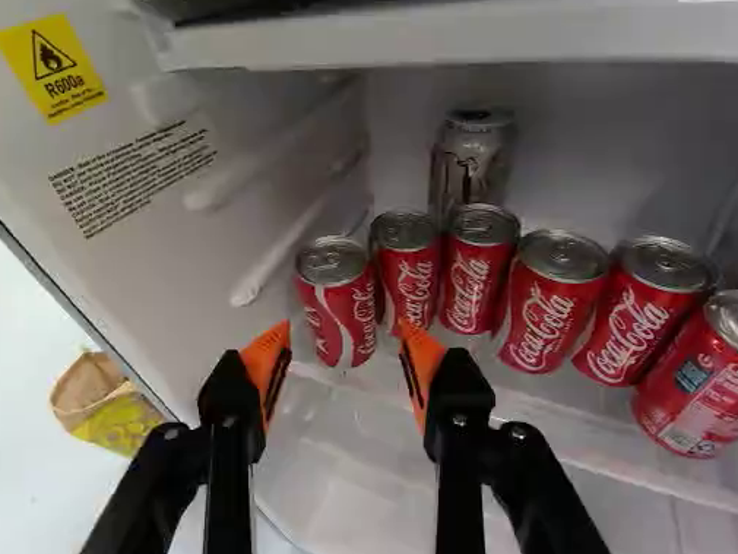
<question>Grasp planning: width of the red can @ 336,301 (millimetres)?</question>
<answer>52 mm.</answer>
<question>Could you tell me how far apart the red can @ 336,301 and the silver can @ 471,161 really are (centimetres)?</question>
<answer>16.3 cm.</answer>
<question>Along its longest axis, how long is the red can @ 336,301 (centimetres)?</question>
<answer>10.9 cm.</answer>
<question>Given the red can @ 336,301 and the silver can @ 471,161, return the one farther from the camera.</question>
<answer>The silver can.</answer>
